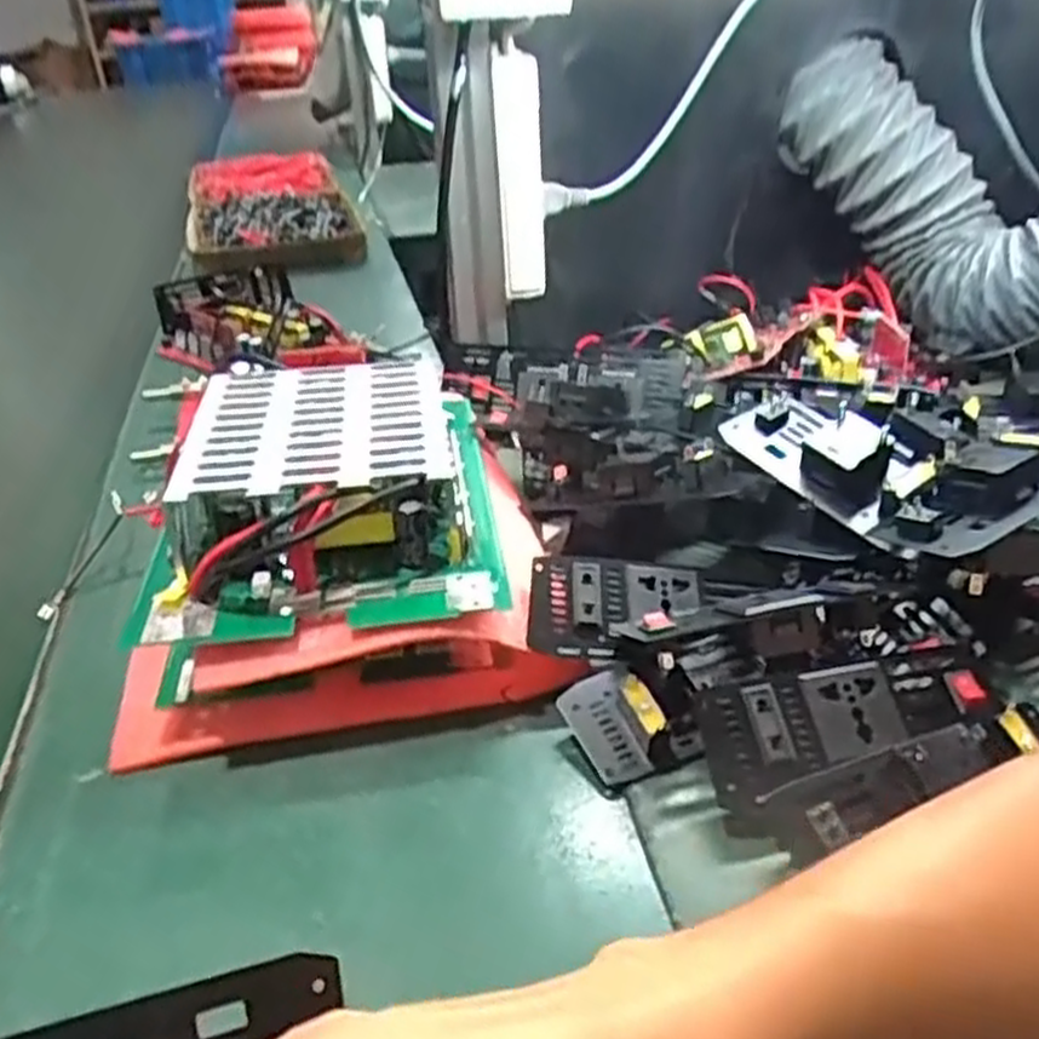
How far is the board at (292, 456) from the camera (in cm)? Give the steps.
Edge pixels: (135, 602), (511, 599)
Physical span ≈ 21.2 cm
Span in the image = sqrt((511 - 135)^2 + (602 - 599)^2) = 376 px
Focal length ≈ 940 px
Distance = focal length * physical span / span in the image = 940 * 21.2 / 376 = 53.0 cm
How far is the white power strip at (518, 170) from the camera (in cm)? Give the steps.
Edge pixels: (511, 42), (528, 300)
Physical span ≈ 18.9 cm
Span in the image = sqrt((528 - 511)^2 + (300 - 42)^2) = 259 px
Distance = focal length * physical span / span in the image = 940 * 18.9 / 259 = 68.6 cm
